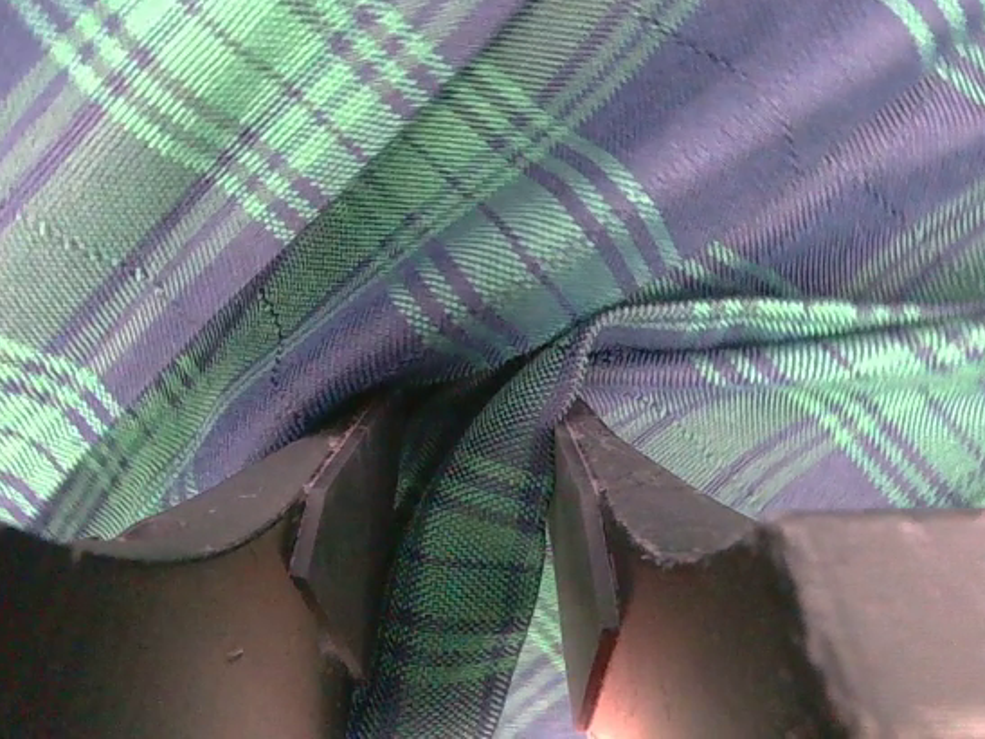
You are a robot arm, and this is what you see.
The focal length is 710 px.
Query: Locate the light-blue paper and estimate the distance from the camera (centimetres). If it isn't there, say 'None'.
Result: None
Query: Give a pixel on the plaid cloth, and its distance along the optical axis in centimetres. If it isn't there, say 'None'.
Result: (x=456, y=559), 12 cm
